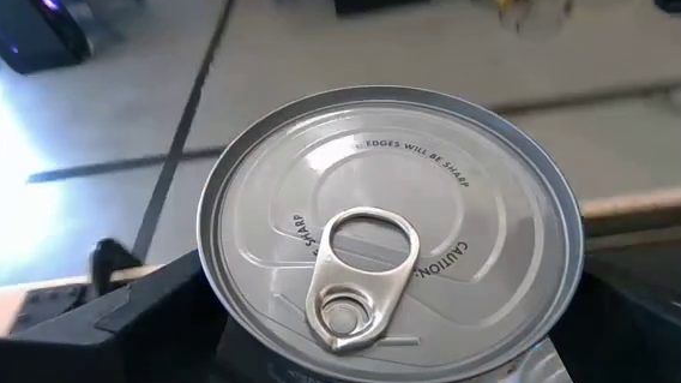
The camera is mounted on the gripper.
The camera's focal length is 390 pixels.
Tell me the distance between the camera and the point at (x=601, y=341).
a. 131 millimeters b. 46 millimeters c. 78 millimeters
Answer:
c
Is the camera more than 38 millimeters away from the point at (x=378, y=189)?
a. No b. Yes
Answer:
b
Give me the direct distance from the point at (x=378, y=189) to the point at (x=510, y=330).
a. 40 millimeters b. 62 millimeters
Answer:
a
Compute the depth of the point at (x=425, y=154) in camera coordinates.
a. 45 millimeters b. 204 millimeters c. 433 millimeters d. 96 millimeters
Answer:
d
